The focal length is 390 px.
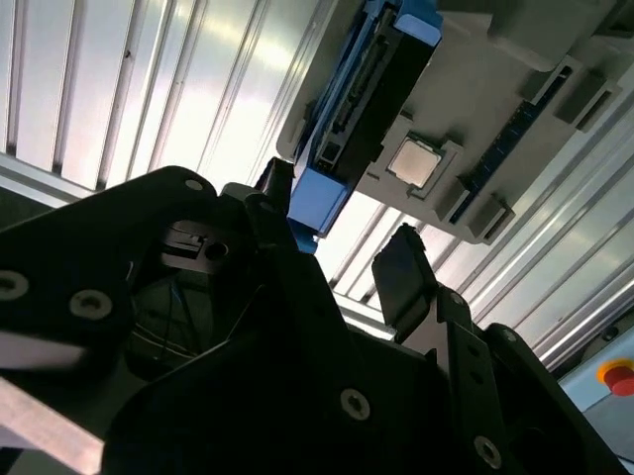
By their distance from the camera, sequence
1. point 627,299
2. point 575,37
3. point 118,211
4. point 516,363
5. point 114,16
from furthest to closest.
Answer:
point 627,299, point 114,16, point 575,37, point 516,363, point 118,211

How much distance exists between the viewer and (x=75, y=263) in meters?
0.067

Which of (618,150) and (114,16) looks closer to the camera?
(114,16)

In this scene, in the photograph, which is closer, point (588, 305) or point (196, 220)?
point (196, 220)

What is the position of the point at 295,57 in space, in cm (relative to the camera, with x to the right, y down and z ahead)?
(-1.5, -13.5, 29.7)

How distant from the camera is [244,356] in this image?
7.2cm

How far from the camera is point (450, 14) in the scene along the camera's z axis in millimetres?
259

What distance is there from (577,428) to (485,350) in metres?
0.024

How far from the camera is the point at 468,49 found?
0.280m

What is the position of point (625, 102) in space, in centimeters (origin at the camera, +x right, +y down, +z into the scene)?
(24.0, -10.3, 30.0)

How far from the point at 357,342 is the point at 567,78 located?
0.272m

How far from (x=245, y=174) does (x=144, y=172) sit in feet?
0.305

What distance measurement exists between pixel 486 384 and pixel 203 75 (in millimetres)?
301

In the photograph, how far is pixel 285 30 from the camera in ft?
0.942

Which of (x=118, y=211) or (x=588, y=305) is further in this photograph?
(x=588, y=305)

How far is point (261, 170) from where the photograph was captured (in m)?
0.347

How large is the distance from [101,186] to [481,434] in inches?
15.00

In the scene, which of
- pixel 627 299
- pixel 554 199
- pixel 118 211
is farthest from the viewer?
pixel 627 299

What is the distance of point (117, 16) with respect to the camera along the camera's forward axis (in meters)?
0.288

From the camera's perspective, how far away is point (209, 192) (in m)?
0.104

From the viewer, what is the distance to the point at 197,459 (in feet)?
0.178

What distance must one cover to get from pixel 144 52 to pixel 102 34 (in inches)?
1.26

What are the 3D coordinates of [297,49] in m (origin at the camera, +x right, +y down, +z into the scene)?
(-0.013, -0.140, 0.294)
